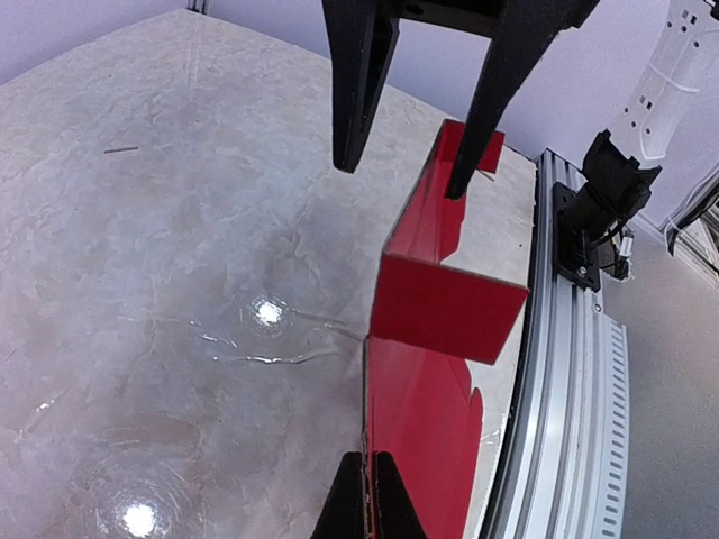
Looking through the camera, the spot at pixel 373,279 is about 0.330m away.
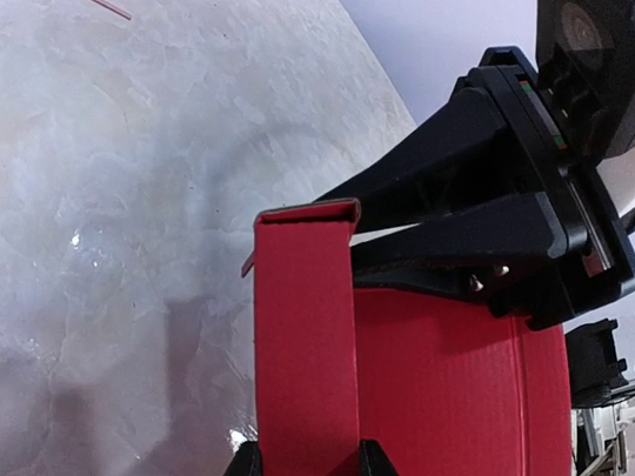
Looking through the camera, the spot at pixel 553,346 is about 0.152m away.
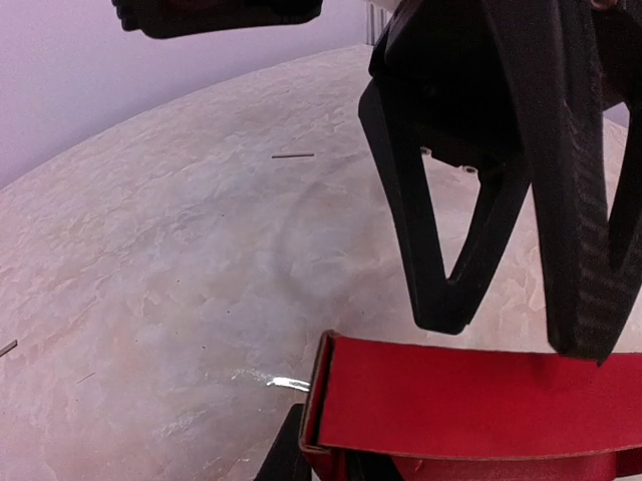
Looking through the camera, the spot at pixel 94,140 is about 0.382m away.
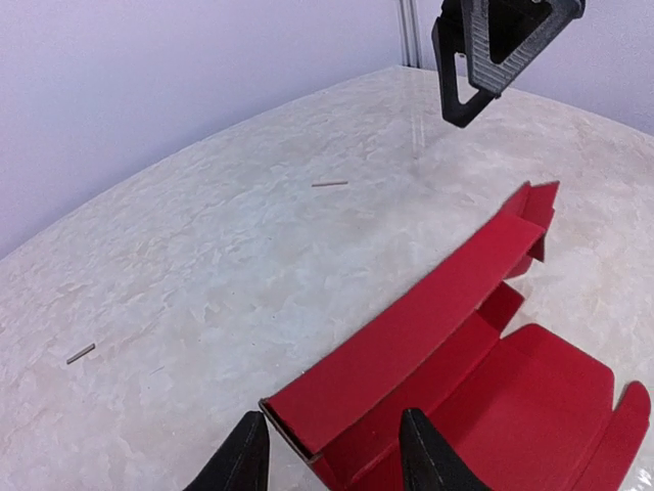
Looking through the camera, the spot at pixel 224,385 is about 0.197m away.
